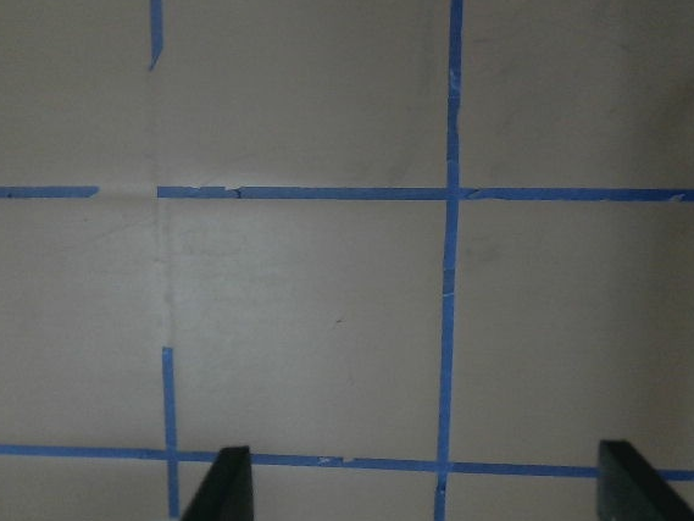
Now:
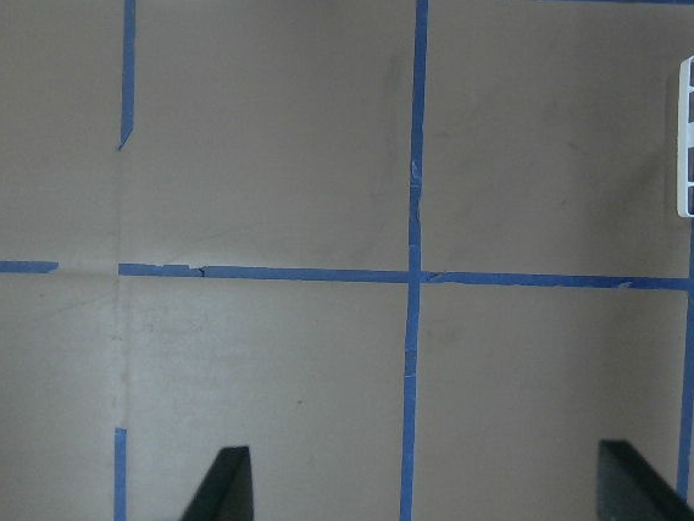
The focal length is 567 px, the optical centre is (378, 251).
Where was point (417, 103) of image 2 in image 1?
[455, 6]
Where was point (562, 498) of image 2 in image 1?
[605, 416]
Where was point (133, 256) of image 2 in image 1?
[170, 179]
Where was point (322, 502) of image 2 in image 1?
[363, 417]
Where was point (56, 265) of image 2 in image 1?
[97, 189]
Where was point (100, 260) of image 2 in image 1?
[138, 183]
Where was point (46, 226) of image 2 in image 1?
[85, 150]
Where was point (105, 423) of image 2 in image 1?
[152, 343]
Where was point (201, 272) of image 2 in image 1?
[238, 193]
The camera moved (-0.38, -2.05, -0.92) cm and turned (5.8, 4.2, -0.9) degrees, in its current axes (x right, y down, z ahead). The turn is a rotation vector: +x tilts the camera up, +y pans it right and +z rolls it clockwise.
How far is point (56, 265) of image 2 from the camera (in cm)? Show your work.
In image 1: (97, 189)
Lens distortion: small
With the camera's turn undone = (97, 189) rotated by (-5.8, -4.2, 0.9) degrees = (46, 240)
Parallax in y = 240 - 265 = -25 px
Pixels from centre = 240 - 251 = -11 px
Depth = (focal length × move down - pixels from centre × move ahead) / parallax = (567 × (-2.05) - (-11) × (-0.92)) / (-25) = (-1162.35 - 10.12) / (-25) = -1172.47 / (-25) = 46.9 cm
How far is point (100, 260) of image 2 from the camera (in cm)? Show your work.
In image 1: (138, 183)
Lens distortion: small
With the camera's turn undone = (138, 183) rotated by (-5.8, -4.2, 0.9) degrees = (90, 235)
Parallax in y = 235 - 260 = -25 px
Pixels from centre = 235 - 251 = -16 px
Depth = (focal length × move down - pixels from centre × move ahead) / parallax = (567 × (-2.05) - (-16) × (-0.92)) / (-25) = (-1162.35 - 14.72) / (-25) = -1177.07 / (-25) = 47.1 cm
